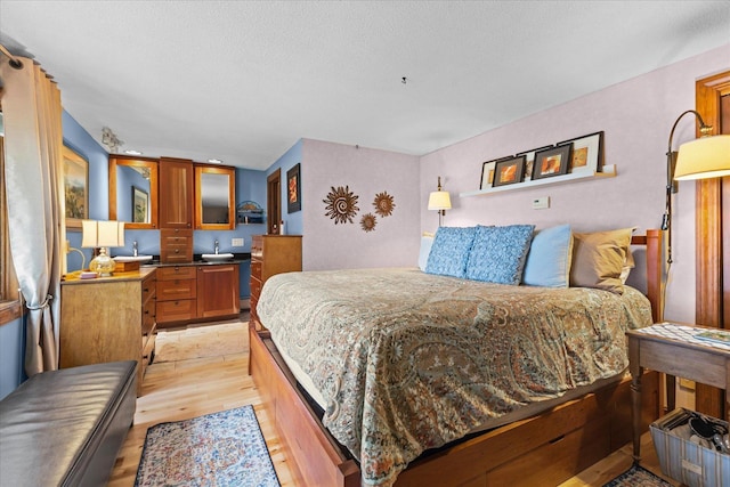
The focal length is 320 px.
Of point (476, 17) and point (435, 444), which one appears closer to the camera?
point (435, 444)

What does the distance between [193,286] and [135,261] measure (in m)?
1.75

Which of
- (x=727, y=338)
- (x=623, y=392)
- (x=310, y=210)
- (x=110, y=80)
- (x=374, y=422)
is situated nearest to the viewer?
(x=374, y=422)

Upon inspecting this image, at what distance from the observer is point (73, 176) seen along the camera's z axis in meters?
3.13

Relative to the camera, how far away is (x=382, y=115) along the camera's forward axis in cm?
307

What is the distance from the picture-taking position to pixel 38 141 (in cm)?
203

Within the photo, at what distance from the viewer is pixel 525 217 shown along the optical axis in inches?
123

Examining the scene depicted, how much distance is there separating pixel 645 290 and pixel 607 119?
1327mm

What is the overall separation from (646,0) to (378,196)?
2.93m

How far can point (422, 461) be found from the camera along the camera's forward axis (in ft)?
3.92

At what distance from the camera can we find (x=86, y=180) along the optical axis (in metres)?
3.46

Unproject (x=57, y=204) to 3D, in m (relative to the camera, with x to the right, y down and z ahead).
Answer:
(-2.23, -0.28, 2.32)

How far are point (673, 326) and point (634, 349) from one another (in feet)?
1.11

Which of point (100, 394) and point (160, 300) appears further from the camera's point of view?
point (160, 300)

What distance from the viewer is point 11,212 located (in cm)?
198

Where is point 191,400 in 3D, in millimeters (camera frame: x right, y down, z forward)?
(-1299, 1175, 2389)

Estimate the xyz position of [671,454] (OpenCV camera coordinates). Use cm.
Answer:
(150, 104, 157)

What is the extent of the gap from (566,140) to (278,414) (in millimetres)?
3068

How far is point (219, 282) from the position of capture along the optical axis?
4664 mm

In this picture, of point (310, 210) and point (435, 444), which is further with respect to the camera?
point (310, 210)

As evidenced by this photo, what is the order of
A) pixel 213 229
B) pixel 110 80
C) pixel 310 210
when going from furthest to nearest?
1. pixel 213 229
2. pixel 310 210
3. pixel 110 80

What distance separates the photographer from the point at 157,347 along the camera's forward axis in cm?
356

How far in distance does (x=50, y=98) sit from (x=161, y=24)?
1.24 meters
